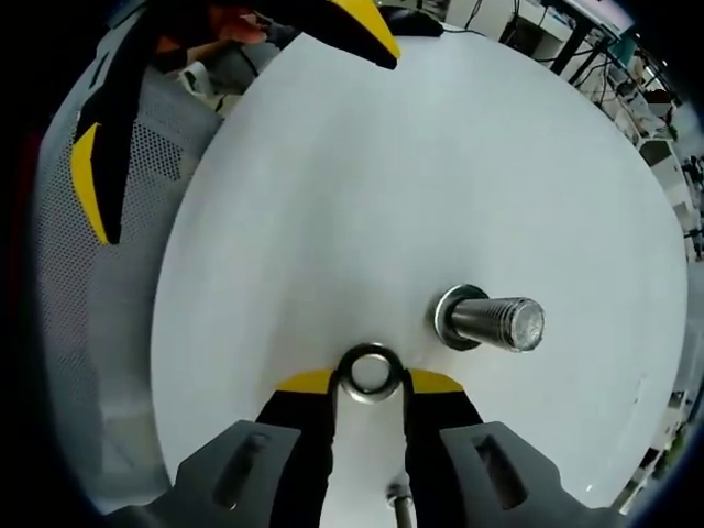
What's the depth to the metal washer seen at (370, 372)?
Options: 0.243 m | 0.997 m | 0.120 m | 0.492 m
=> 0.120 m
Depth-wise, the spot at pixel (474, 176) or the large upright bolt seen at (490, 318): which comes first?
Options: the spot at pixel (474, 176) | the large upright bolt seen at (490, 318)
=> the large upright bolt seen at (490, 318)
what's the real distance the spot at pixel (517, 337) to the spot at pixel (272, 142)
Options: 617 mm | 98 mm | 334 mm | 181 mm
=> 181 mm
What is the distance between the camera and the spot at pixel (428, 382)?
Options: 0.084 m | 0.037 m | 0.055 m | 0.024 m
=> 0.084 m
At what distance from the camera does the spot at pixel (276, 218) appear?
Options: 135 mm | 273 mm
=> 135 mm
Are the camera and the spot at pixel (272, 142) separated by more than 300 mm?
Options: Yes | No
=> No
